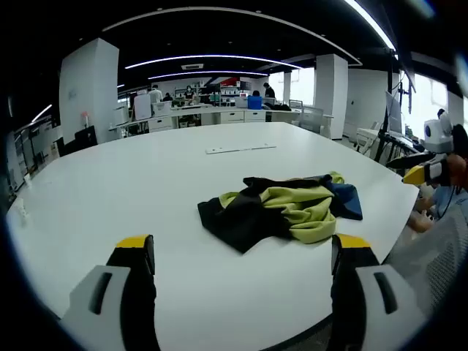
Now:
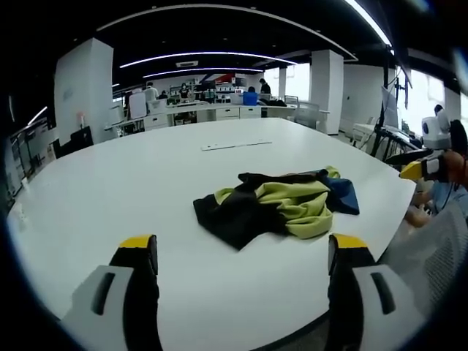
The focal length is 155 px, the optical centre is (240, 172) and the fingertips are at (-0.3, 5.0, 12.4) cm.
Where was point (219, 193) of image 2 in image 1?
[223, 196]
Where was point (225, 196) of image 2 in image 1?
[230, 199]
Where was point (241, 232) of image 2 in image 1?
[245, 236]
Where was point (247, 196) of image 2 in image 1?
[252, 200]
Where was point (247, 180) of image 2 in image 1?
[252, 185]
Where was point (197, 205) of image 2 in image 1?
[202, 208]
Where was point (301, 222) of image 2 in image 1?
[305, 227]
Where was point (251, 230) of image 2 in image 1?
[256, 234]
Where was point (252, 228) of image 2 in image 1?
[256, 232]
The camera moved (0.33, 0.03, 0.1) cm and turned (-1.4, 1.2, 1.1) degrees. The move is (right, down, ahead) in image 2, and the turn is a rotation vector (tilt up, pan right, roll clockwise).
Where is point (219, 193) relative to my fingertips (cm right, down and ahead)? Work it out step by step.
Match in image 1: (223, 196)
Lens distortion: small
Without the rotation = (223, 196) rotated by (1.4, -1.2, -1.1) degrees = (220, 193)
Disparity in x = 220 - 219 = 1 px, too small to triangulate
Estimated depth ~ 29.7 cm
Right of the camera ~ -4.2 cm
Down from the camera ~ 4.1 cm
From the fingertips = (right, down, depth) - fingertips = (-4.2, 4.1, 29.7) - (-0.3, 5.0, 12.4) = (-3.9, -0.9, 17.3) cm
Between the fingers? no
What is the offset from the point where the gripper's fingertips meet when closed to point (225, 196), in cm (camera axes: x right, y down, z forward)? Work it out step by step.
Match in image 1: (230, 199)
Lens distortion: small
Without the rotation = (230, 199) rotated by (1.4, -1.2, -1.1) degrees = (227, 195)
Disparity in x = 227 - 225 = 2 px, too small to triangulate
Estimated depth ~ 30.0 cm
Right of the camera = (x - centre x) * depth / focal length = (225 - 240) * 30.0 / 155 = -2.9 cm
Down from the camera = (y - centre y) * depth / focal length = (196 - 172) * 30.0 / 155 = 4.6 cm
From the fingertips = (right, down, depth) - fingertips = (-2.9, 4.6, 30.0) - (-0.3, 5.0, 12.4) = (-2.6, -0.4, 17.6) cm
Between the fingers? no
